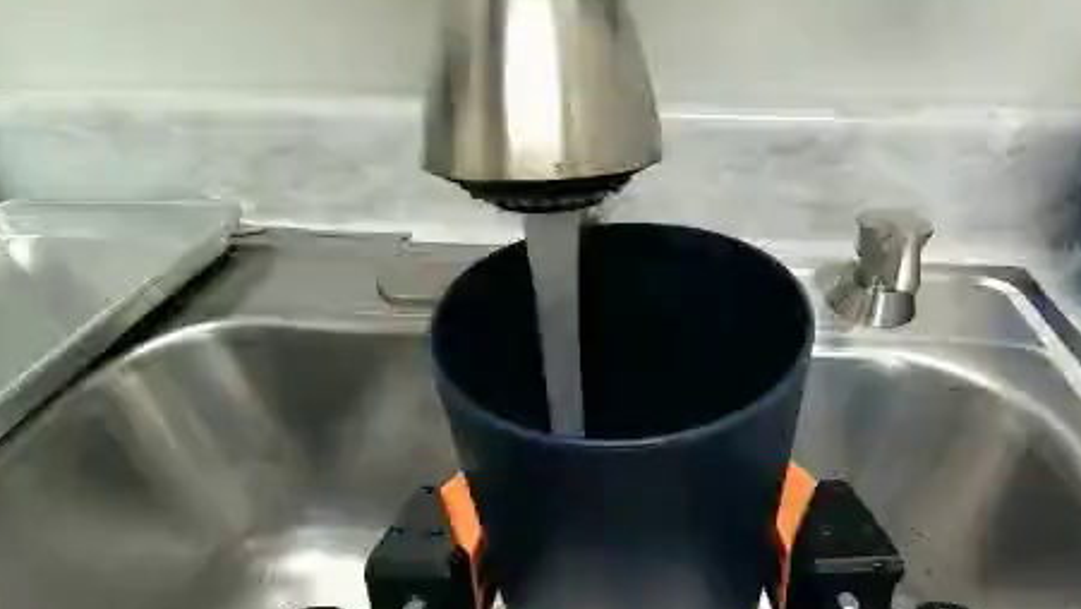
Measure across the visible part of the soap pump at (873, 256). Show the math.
Real size ≈ 6.7 cm
Opposite edges: (859, 321), (885, 209)
Size in pixels = sqrt((885 - 859)^2 + (321 - 209)^2) = 115 px
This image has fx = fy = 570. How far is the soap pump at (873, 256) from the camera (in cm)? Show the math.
Distance = focal length * real size / size in pixels = 570 * 6.7 / 115 = 33.2 cm
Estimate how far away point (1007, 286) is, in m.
0.375
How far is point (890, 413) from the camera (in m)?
0.335
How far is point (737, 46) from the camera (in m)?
0.375
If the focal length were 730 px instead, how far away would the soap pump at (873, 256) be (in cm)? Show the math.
Distance = focal length * real size / size in pixels = 730 * 6.7 / 115 = 42.5 cm
